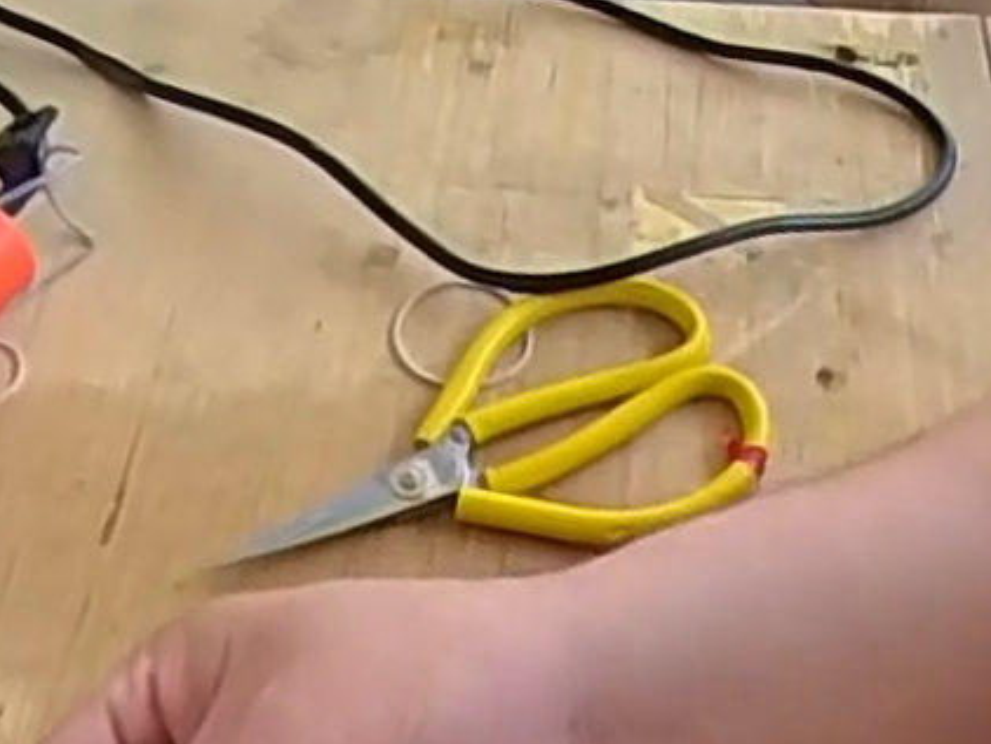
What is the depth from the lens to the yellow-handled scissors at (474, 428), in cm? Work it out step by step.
Edges: (231, 564), (765, 402)
Real size across the view: about 17.0 cm
Apparent size = sqrt((765 - 231)^2 + (564 - 402)^2) = 558 px
Focal length: about 1570 px
Distance = focal length * real size / apparent size = 1570 * 17.0 / 558 = 47.8 cm
